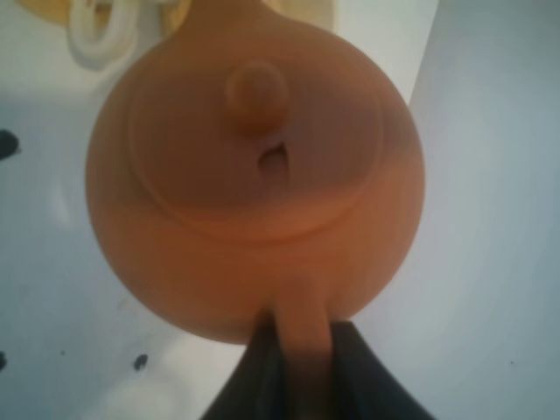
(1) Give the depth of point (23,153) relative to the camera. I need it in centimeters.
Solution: 18.9 cm.
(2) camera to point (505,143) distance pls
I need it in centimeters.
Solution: 39.3 cm.
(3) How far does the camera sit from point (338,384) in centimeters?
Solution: 9.7 cm.
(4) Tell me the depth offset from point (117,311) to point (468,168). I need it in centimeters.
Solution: 16.6 cm.
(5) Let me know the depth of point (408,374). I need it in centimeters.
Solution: 41.4 cm.
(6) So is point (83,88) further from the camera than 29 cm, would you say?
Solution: No.
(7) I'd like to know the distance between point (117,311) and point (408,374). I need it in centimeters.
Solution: 25.8 cm.
